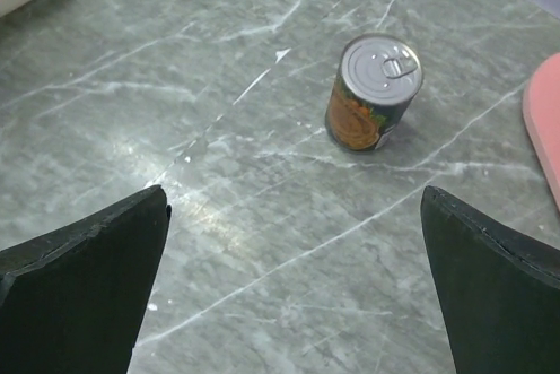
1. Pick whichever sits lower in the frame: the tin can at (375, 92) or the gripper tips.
The gripper tips.
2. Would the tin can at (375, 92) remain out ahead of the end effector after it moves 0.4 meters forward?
Nope.
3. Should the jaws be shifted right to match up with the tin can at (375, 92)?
Yep.
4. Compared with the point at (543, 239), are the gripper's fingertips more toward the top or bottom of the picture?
Top.
